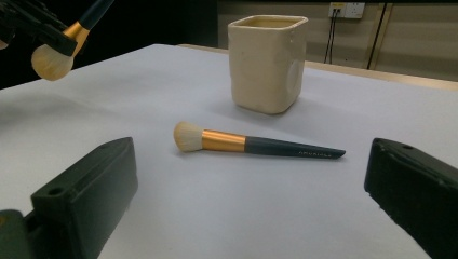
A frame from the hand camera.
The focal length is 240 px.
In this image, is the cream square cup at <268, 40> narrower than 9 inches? Yes.
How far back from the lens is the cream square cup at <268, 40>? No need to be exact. 10 inches.
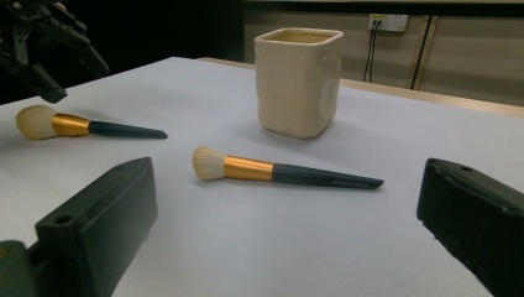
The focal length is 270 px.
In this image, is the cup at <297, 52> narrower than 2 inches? No.
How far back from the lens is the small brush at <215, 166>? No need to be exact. 10 inches.
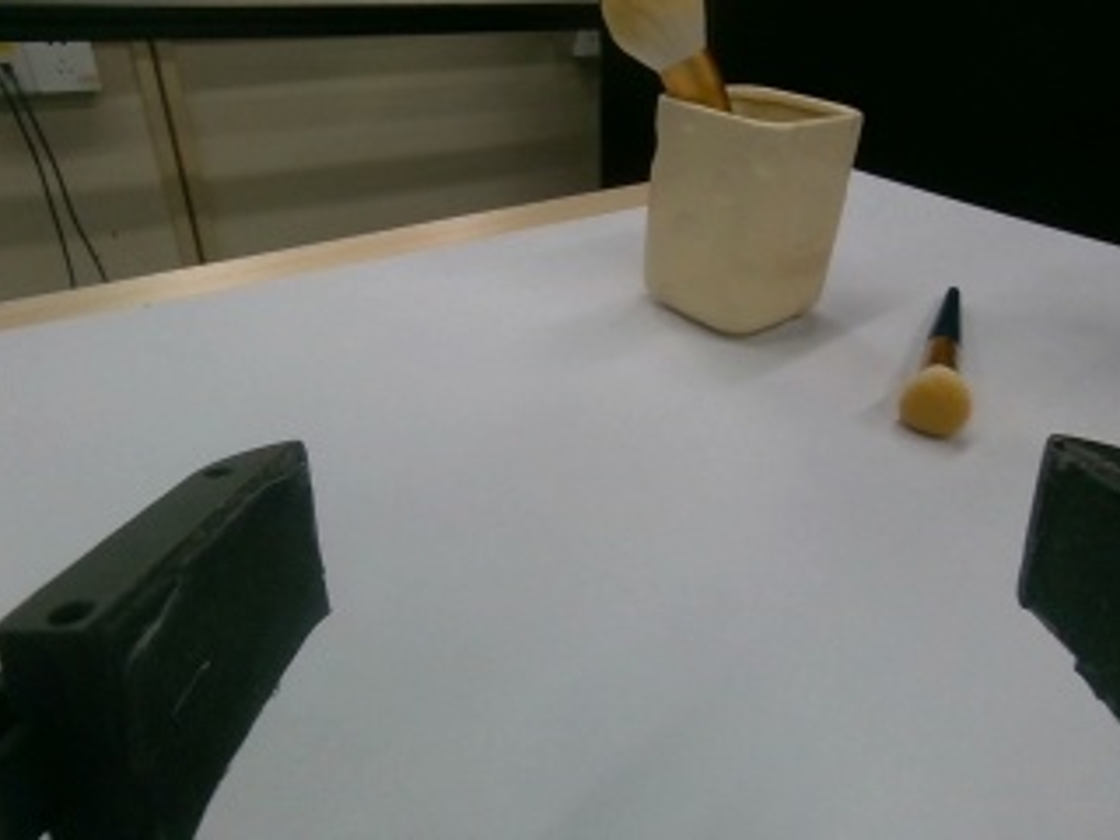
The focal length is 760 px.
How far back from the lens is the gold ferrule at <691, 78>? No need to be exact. 14 inches.
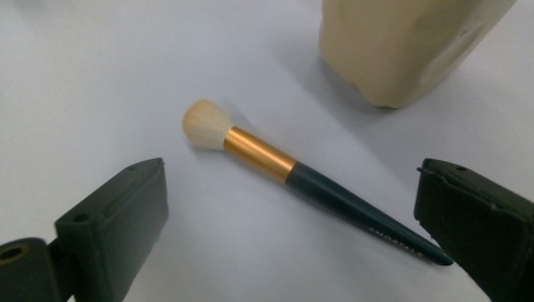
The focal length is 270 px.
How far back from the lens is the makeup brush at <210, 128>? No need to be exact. 7 inches.
